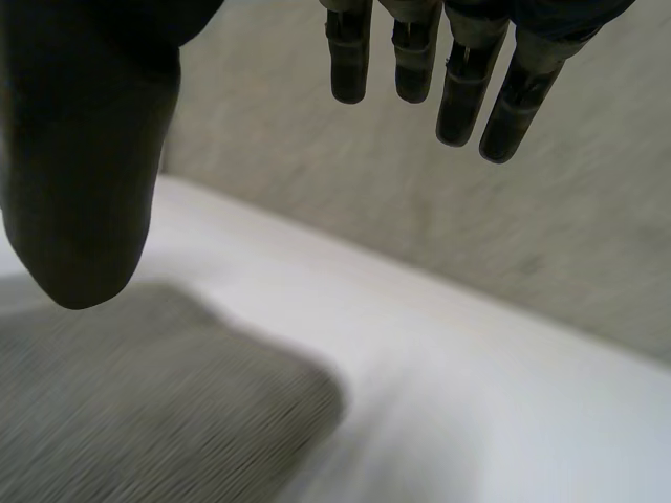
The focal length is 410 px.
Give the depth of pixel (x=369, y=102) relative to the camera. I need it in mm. 674 mm
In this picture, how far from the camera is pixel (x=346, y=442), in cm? 32 cm
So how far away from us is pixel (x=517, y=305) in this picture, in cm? 61 cm
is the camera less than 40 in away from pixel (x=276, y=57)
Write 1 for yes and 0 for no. 1
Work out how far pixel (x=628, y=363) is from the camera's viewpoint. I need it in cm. 53 cm
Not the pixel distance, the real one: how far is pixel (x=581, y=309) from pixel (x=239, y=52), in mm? 726 mm
